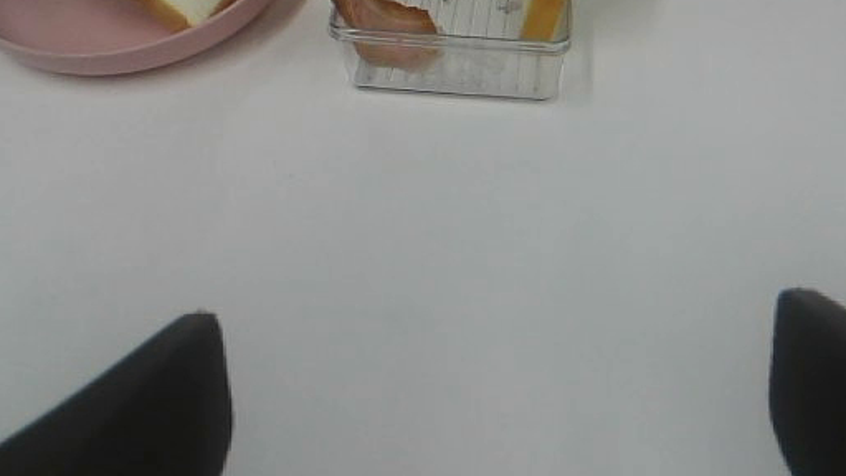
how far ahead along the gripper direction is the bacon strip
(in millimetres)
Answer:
355 millimeters
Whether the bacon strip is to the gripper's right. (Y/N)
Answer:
N
